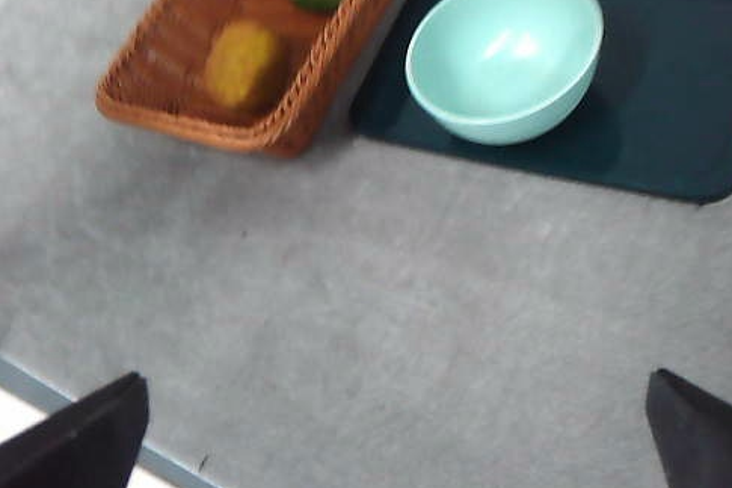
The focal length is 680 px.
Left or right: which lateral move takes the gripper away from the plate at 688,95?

Left.

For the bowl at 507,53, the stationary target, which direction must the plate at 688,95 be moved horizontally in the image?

Left.

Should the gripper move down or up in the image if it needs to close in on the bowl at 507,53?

Up.

